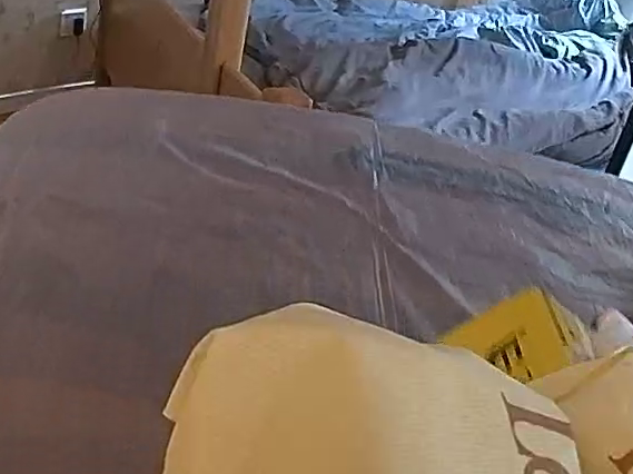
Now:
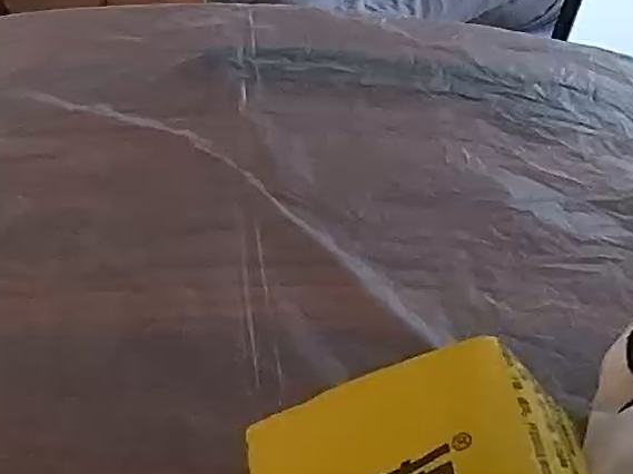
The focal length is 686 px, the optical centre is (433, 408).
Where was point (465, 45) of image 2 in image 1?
[522, 167]
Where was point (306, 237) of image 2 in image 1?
[414, 263]
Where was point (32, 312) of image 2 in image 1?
[253, 271]
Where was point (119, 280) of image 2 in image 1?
[305, 265]
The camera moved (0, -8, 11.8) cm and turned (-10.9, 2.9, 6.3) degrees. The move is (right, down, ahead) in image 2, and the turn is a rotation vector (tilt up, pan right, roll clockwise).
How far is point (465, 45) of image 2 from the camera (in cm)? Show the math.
Same point in image 1: (522, 167)
Lens distortion: too large to triangulate
Depth ≈ 28.8 cm
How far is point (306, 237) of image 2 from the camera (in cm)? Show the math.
Same point in image 1: (414, 263)
Lens distortion: small
Corrected for the turn = (414, 263) rotated by (10.9, -2.9, -6.3) degrees = (353, 124)
Parallax in y = 124 - 237 = -113 px
Pixels from centre = 124 - 408 = -284 px
Depth = (focal length * move down - pixels from centre * move ahead) / parallax = (686 * (-8) - (-284) * 11.8) / (-113) = (-5488 - (-3351.2)) / (-113) = -2136.8 / (-113) = 18.9 cm
